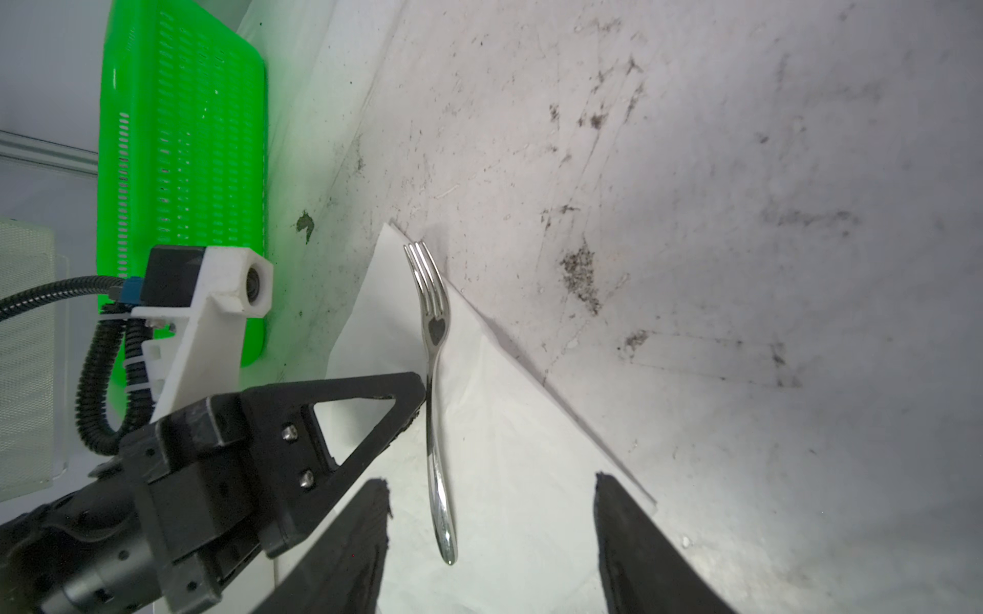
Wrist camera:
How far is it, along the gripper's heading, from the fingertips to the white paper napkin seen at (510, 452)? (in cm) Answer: Approx. 5.6 cm.
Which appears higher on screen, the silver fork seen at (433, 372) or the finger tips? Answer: The silver fork seen at (433, 372).
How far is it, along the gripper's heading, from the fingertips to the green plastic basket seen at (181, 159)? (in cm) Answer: Approx. 23.8 cm.
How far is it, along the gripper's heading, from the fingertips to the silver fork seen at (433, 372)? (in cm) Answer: Approx. 9.7 cm.
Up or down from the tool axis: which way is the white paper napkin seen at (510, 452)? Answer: Down.
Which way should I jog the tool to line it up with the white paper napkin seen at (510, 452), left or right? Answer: Right.
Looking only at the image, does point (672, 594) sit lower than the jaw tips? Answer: Yes.
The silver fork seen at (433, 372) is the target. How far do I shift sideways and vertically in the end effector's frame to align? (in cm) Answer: 2.8 cm to the left, 3.7 cm down.
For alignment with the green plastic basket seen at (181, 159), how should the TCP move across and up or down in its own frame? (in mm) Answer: 244 mm to the left, 55 mm up.
